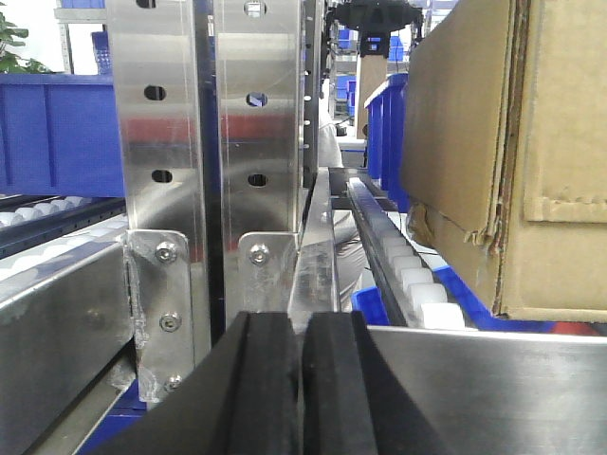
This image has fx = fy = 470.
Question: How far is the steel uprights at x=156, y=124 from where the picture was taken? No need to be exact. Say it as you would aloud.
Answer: twenty-seven centimetres

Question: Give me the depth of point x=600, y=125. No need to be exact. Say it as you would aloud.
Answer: twenty-three centimetres

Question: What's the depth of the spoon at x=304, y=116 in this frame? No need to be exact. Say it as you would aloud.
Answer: not in view

